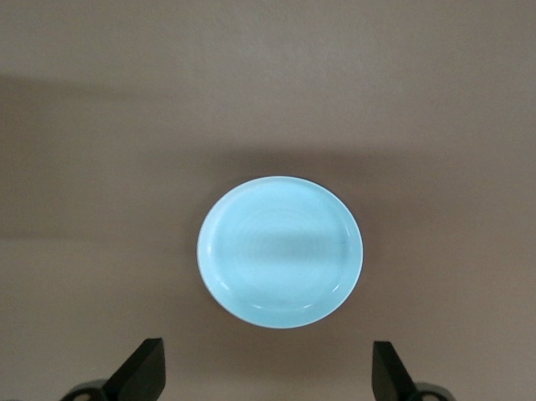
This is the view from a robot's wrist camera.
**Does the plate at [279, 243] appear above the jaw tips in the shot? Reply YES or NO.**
YES

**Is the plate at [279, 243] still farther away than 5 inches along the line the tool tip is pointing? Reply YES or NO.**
YES

